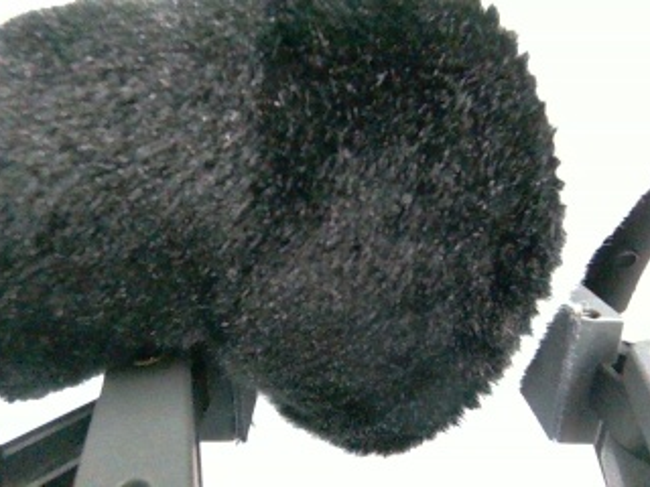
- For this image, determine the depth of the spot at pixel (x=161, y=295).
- ~70 millimetres
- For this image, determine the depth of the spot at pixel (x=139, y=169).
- ~62 millimetres
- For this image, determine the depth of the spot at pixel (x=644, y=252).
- ~402 millimetres
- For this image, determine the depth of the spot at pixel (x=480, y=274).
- ~64 millimetres
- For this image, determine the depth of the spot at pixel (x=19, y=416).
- ~236 millimetres
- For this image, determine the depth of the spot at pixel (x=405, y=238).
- ~63 millimetres
